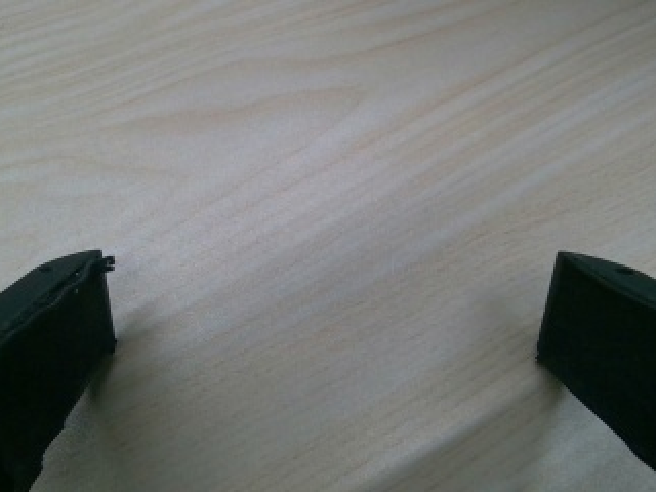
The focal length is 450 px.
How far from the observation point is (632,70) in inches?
5.75

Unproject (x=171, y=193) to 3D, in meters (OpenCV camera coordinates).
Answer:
(-0.041, -0.014, 0.112)

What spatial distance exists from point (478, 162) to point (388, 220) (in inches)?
1.26

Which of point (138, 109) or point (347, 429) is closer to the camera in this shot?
point (347, 429)

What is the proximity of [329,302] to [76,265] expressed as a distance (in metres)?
0.05

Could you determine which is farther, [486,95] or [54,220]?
[486,95]

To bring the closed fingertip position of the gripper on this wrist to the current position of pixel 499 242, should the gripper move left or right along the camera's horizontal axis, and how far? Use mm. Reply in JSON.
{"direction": "right", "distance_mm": 44}

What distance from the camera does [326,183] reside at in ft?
0.39

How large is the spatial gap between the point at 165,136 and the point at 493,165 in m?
0.09

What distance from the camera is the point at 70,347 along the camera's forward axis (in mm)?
67

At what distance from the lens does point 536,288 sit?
0.365 feet

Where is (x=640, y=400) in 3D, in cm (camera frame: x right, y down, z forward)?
(4.7, 2.3, 7.1)

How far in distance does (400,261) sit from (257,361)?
0.04 metres

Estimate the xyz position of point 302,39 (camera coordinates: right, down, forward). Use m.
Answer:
(-0.008, -0.065, 0.141)

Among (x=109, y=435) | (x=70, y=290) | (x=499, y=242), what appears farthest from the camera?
(x=499, y=242)

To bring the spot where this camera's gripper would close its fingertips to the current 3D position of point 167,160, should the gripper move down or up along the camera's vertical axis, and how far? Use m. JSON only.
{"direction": "up", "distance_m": 0.031}

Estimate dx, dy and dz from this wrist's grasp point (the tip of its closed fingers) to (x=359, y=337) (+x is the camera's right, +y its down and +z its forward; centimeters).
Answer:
(0.8, 1.3, -1.3)

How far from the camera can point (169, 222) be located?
0.357ft

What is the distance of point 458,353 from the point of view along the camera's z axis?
0.335 feet

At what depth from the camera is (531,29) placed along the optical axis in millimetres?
152

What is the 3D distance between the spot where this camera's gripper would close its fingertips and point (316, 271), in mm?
7

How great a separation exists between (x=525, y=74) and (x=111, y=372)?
14.3 centimetres

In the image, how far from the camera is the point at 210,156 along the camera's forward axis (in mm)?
119

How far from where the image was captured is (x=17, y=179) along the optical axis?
4.33 inches

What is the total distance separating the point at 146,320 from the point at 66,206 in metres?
0.04

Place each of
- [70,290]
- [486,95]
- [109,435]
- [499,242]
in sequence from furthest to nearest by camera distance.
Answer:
[486,95]
[499,242]
[109,435]
[70,290]

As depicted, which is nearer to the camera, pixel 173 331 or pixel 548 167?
pixel 173 331
